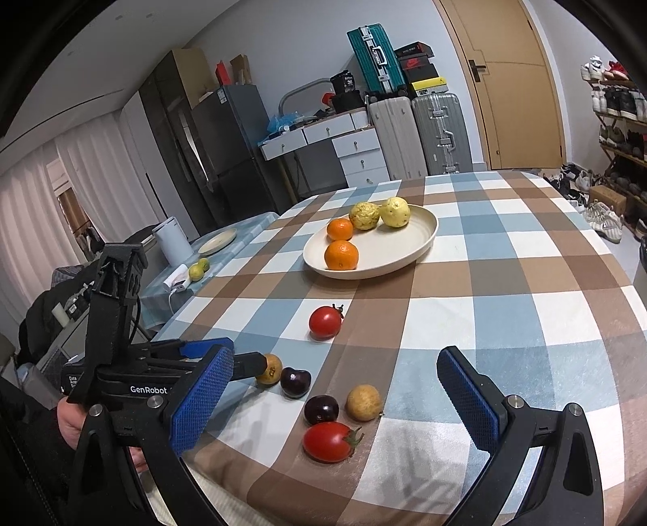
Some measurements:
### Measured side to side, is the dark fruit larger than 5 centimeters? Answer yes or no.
No

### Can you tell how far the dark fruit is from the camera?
About 18.7 centimeters from the camera.

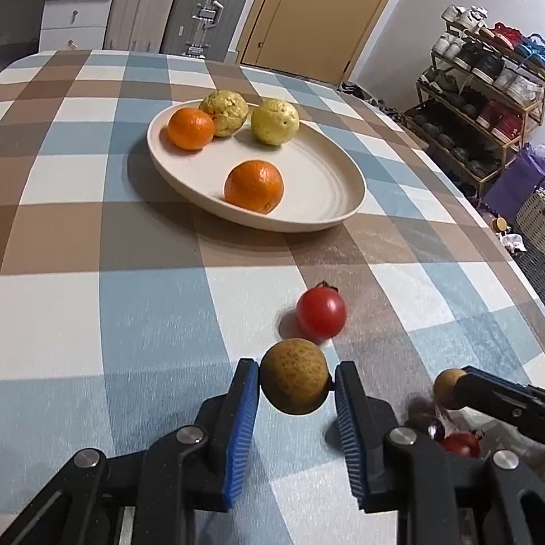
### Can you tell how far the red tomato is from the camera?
About 19.1 centimeters from the camera.

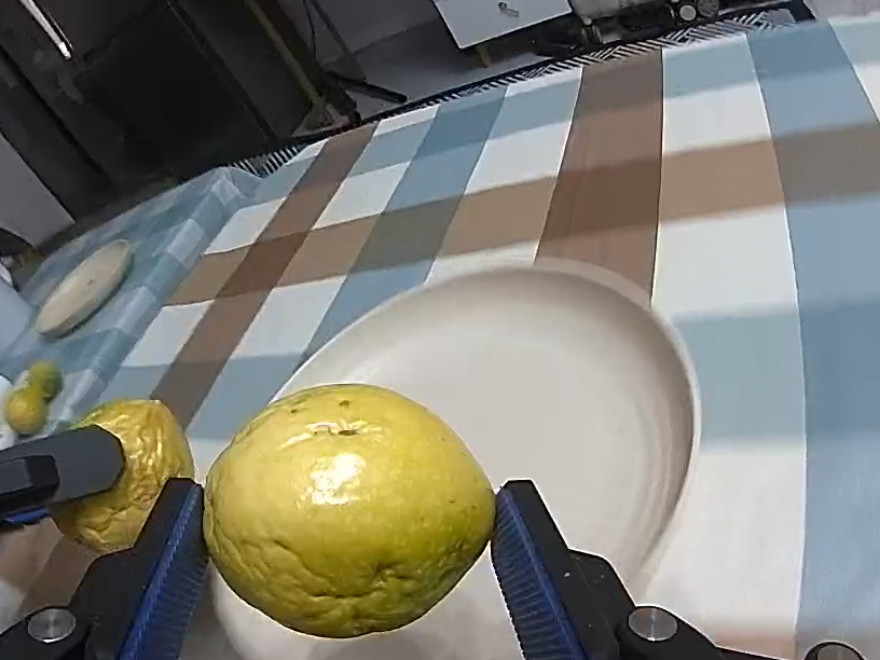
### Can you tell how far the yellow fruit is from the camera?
About 10.1 centimeters from the camera.

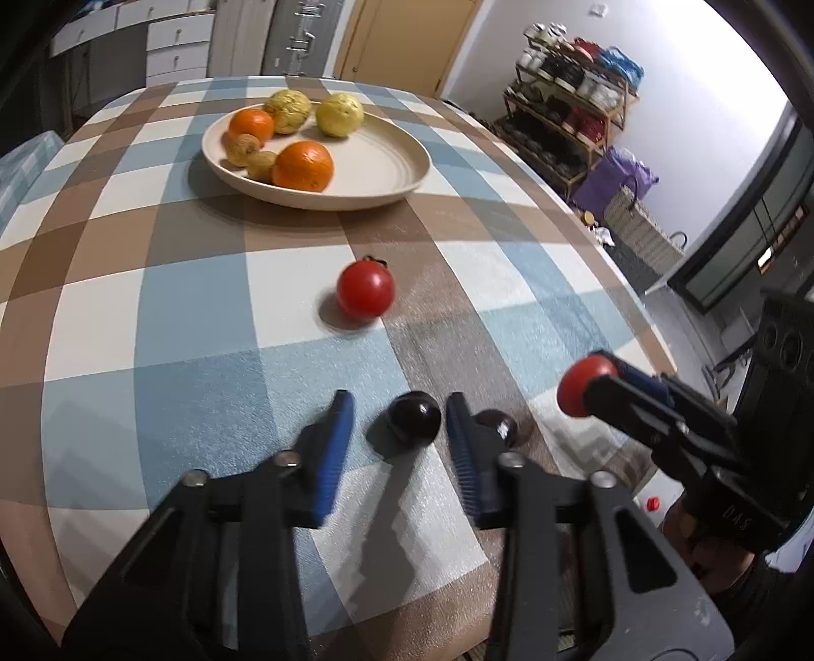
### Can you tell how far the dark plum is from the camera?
About 11.9 centimeters from the camera.

